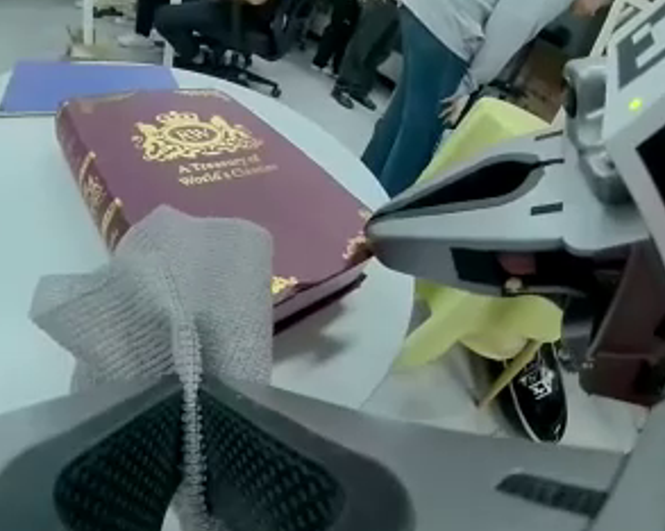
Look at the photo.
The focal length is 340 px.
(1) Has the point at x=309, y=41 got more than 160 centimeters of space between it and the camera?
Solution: Yes
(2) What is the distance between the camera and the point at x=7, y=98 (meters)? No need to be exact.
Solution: 0.21 meters
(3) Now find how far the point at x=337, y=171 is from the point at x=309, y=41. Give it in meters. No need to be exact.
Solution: 4.16 meters
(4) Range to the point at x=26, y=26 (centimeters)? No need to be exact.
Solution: 165 centimeters
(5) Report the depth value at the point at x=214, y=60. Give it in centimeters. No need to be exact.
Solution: 177 centimeters
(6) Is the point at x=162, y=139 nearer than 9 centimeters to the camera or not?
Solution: No
